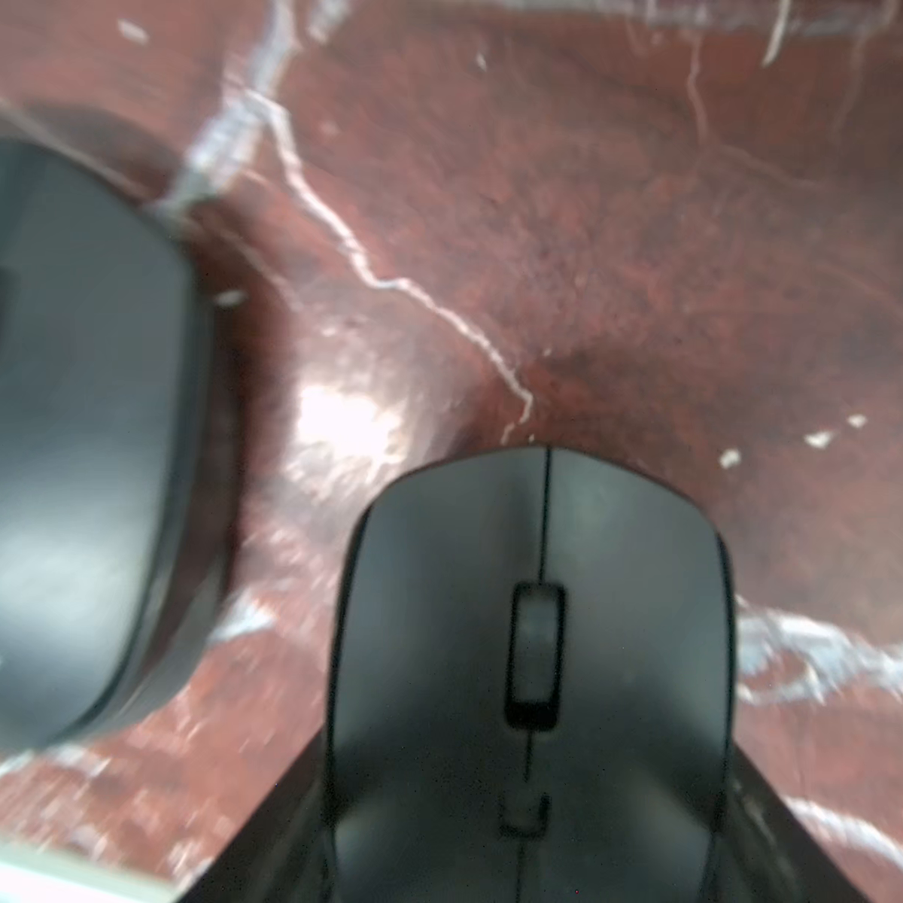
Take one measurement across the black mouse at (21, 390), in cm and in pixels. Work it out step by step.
Physical size ≈ 8.4 cm
Edges: (21, 143), (21, 747)
Size in the image = 747 - 143 = 604 px
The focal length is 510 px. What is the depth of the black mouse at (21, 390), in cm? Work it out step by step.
Distance from the camera = focal length · physical size / size in the image = 510 · 8.4 / 604 = 7.1 cm
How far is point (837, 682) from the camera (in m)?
0.106
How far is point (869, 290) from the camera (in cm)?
8.1
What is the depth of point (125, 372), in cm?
7.0
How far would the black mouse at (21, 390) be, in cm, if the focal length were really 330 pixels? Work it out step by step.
Distance from the camera = focal length · physical size / size in the image = 330 · 8.4 / 604 = 4.6 cm
